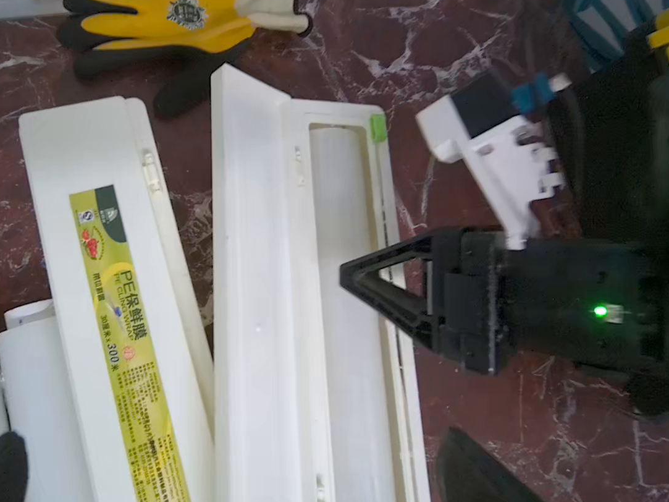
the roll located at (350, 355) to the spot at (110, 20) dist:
346mm.
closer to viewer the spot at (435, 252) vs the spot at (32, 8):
The spot at (435, 252).
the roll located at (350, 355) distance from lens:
327mm.
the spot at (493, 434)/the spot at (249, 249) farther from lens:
The spot at (493, 434).
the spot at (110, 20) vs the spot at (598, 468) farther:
The spot at (598, 468).
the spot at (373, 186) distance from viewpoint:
361mm.
